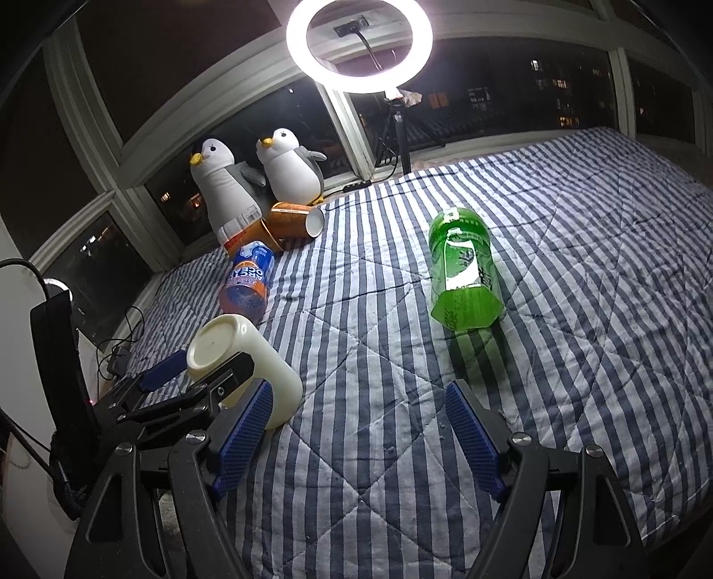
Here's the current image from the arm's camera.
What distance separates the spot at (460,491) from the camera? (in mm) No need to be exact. 147 mm.
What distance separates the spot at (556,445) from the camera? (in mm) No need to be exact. 137 mm.
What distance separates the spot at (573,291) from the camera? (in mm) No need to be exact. 208 mm.
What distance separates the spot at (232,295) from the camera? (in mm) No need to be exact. 337 mm.
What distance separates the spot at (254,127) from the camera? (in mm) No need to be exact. 562 mm.
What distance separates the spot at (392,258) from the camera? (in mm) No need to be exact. 349 mm.
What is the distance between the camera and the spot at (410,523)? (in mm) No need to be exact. 142 mm.
